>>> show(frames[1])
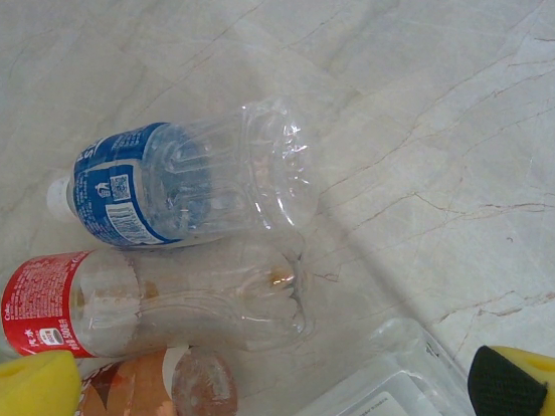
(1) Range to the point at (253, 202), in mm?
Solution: Roughly 168 millimetres
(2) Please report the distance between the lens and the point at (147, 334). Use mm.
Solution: Roughly 207 millimetres
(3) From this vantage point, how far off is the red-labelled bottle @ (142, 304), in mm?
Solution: Roughly 206 millimetres
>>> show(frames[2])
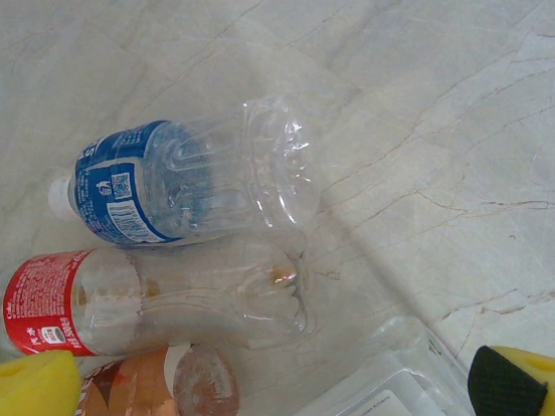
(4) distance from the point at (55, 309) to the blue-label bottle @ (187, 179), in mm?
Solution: Roughly 101 millimetres
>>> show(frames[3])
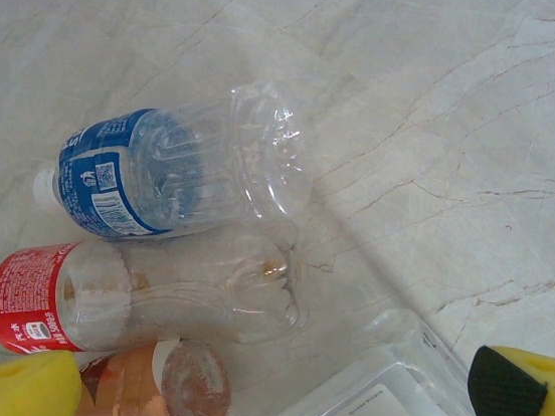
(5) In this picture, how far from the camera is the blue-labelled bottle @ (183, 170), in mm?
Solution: Roughly 169 millimetres
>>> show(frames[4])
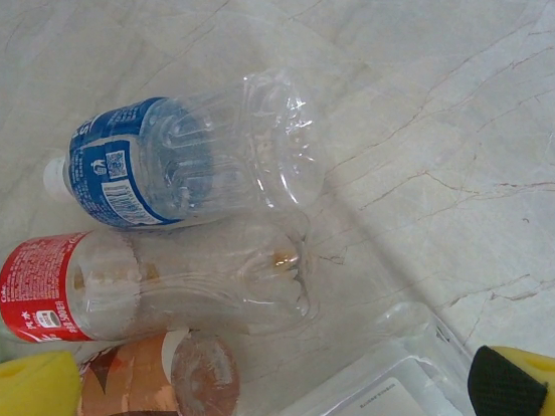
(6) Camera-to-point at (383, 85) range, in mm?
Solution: Roughly 211 millimetres
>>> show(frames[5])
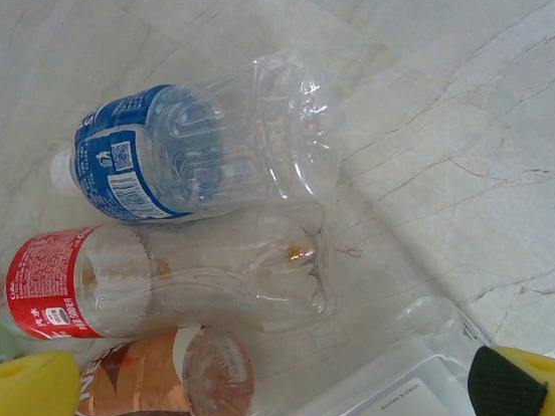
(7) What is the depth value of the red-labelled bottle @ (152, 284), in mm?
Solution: Roughly 191 millimetres
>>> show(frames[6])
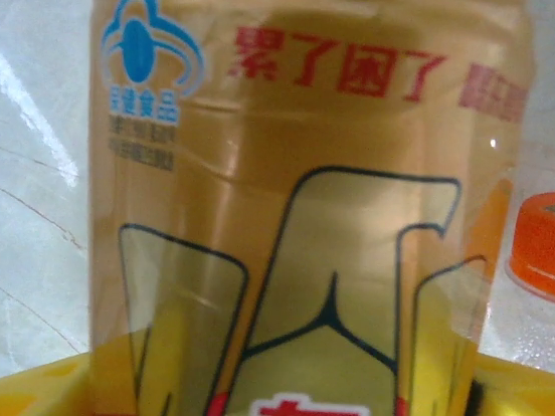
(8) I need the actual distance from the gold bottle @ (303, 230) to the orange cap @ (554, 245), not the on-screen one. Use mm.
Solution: Roughly 70 millimetres
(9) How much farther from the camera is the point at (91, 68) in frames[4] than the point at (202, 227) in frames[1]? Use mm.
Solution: 73 millimetres
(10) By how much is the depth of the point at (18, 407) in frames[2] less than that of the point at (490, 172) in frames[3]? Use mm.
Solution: 131 millimetres
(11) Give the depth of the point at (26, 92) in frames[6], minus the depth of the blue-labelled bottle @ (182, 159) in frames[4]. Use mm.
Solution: -80 millimetres
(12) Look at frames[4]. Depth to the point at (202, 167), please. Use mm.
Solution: Roughly 167 millimetres
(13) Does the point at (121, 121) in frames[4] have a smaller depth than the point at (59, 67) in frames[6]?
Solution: Nope
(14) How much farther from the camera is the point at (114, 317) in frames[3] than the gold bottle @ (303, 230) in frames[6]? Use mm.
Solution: 144 millimetres
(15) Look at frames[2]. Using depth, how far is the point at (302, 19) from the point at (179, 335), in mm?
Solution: Roughly 191 millimetres
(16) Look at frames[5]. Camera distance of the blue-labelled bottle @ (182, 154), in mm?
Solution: Roughly 163 millimetres
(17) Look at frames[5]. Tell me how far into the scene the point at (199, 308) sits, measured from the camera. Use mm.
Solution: Roughly 187 millimetres
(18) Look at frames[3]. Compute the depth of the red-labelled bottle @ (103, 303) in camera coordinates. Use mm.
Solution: Roughly 197 millimetres
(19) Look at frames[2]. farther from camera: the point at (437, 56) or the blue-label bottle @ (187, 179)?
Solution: The point at (437, 56)
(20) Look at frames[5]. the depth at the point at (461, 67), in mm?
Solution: Roughly 190 millimetres
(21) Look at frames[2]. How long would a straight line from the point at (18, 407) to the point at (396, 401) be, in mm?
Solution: Roughly 143 millimetres
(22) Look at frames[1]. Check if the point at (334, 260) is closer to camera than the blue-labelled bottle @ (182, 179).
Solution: Nope
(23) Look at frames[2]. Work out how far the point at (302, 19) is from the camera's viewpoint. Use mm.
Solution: Roughly 233 millimetres
